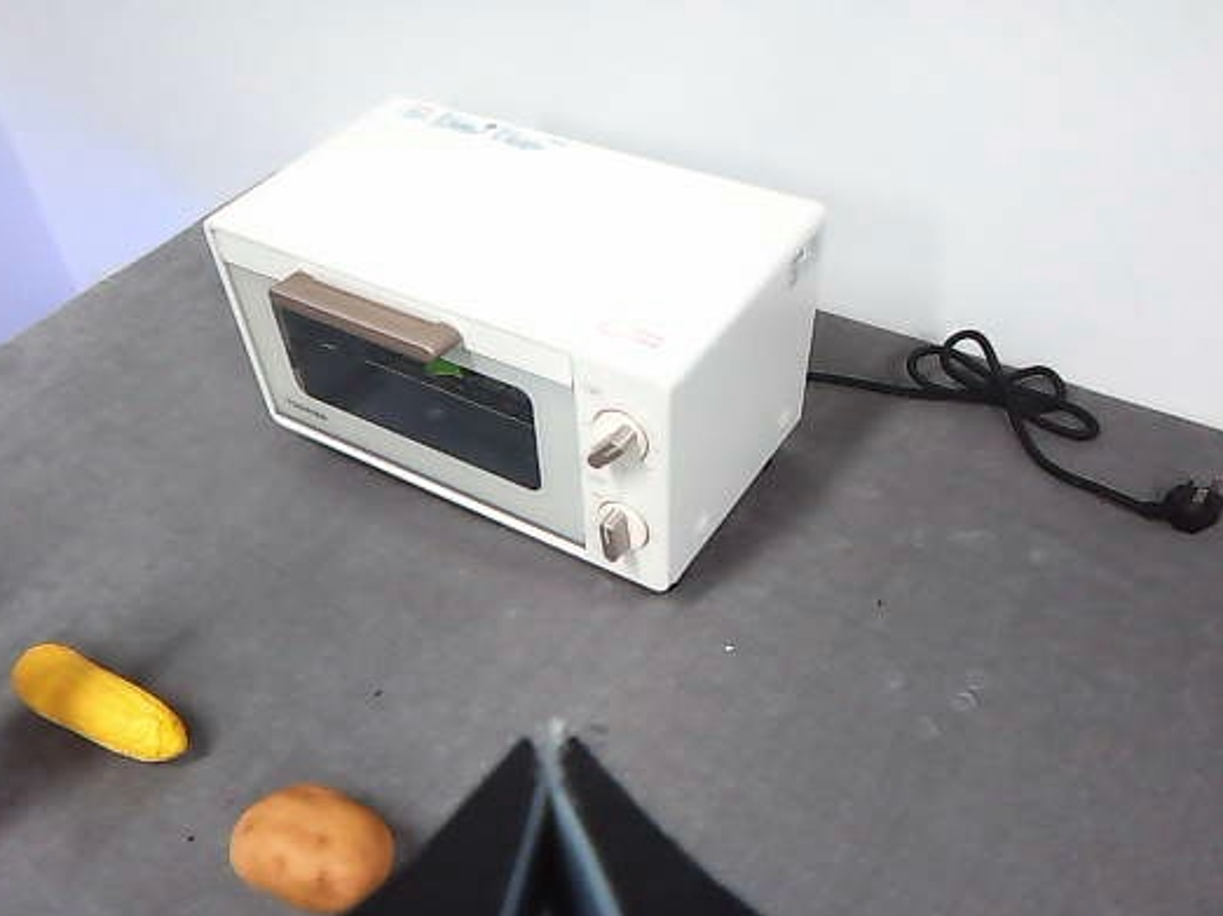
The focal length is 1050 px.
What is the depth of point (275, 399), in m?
0.811
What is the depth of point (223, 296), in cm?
99.6
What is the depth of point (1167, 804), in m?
0.603
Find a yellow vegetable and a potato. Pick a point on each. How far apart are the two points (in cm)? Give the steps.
Yellow vegetable: at (69, 689), depth ≈ 65.7 cm
Potato: at (308, 844), depth ≈ 55.8 cm
Offset in the image plane ≈ 18.4 cm
Depth offset = 65.7 − 55.8 = 9.9 cm
Total distance = √(offset in the image plane² + depth offset²) = √(18.4² + 9.9²) = 20.9 cm
